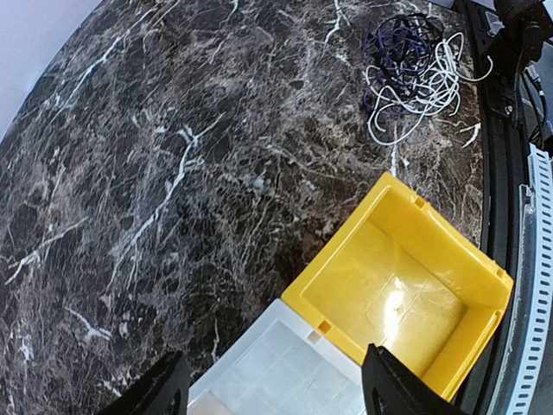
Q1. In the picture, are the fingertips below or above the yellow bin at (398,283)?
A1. below

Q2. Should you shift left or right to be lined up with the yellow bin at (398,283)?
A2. right

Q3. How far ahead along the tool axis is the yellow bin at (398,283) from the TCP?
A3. 14.0 centimeters

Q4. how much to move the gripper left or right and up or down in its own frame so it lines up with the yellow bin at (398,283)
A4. right 11.6 centimeters; down 7.8 centimeters

